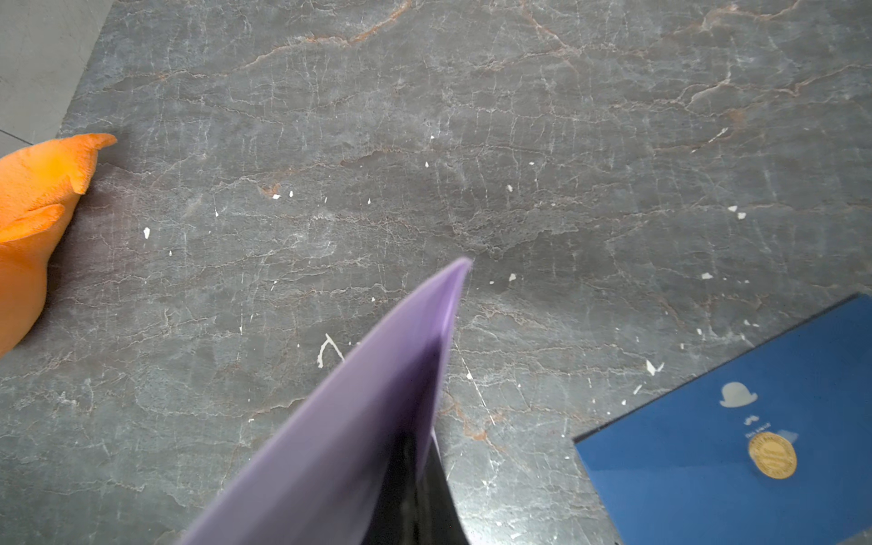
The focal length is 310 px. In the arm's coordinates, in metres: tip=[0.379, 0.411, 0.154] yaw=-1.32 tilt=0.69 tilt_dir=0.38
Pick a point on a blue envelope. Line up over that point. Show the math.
Blue envelope: at (679, 481)
Going straight down, the gripper lands at: (441, 389)
Offset right in the picture ≈ 0.156 m
Offset up in the picture ≈ -0.051 m
Picture right, in the arm's axes = (cos(yaw), sin(yaw)) = (cos(-1.32), sin(-1.32)) = (0.248, -0.969)
Picture up, in the arm's axes = (-sin(yaw), cos(yaw)) = (0.969, 0.248)
Move = offset right * picture right + offset up * picture up = 0.156 * (0.248, -0.969) + (-0.051) * (0.969, 0.248) = (-0.011, -0.164) m
New position = tip + move = (0.379, 0.411) + (-0.011, -0.164) = (0.368, 0.247) m
Distance to move = sqrt((-0.011)^2 + (-0.164)^2) = 0.164 m
Lined up before moving (within 0.02 m)? 0.164 >= 0.02, so no
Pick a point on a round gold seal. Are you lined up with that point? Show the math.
Round gold seal: at (770, 449)
Going straight down, the gripper lands at: (441, 389)
Offset right in the picture ≈ 0.214 m
Offset up in the picture ≈ -0.031 m
Picture right, in the arm's axes = (cos(yaw), sin(yaw)) = (cos(-1.32), sin(-1.32)) = (0.248, -0.969)
Picture up, in the arm's axes = (-sin(yaw), cos(yaw)) = (0.969, 0.248)
Move = offset right * picture right + offset up * picture up = 0.214 * (0.248, -0.969) + (-0.031) * (0.969, 0.248) = (0.023, -0.215) m
New position = tip + move = (0.379, 0.411) + (0.023, -0.215) = (0.402, 0.196) m
Distance to move = sqrt(0.023^2 + (-0.215)^2) = 0.216 m
Lined up (within 0.02 m)? 0.216 >= 0.02, so no
